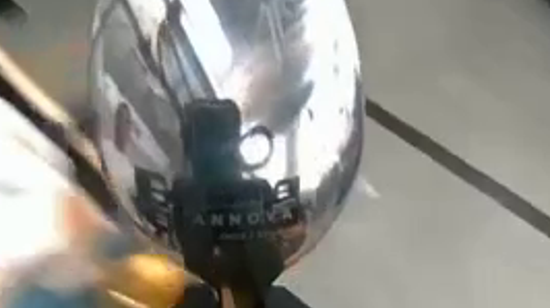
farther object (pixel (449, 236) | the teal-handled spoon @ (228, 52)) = Pixel (449, 236)
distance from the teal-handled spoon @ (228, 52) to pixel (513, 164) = 7 ft
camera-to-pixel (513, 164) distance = 7 ft
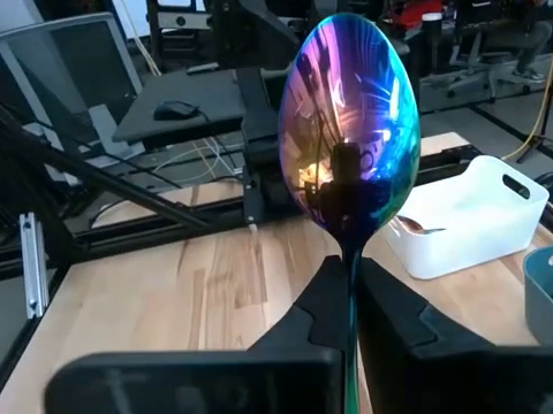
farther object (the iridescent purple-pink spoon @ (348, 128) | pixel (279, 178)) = Pixel (279, 178)
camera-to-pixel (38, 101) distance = 6 ft
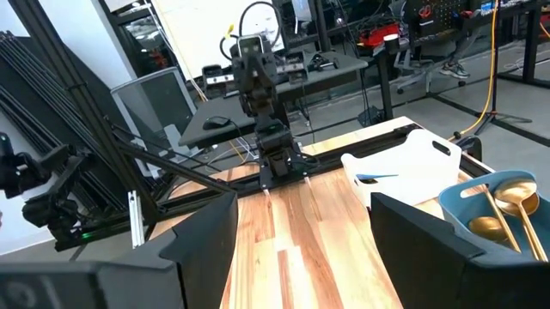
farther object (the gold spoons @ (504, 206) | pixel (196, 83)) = Pixel (196, 83)
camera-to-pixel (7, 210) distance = 8 ft
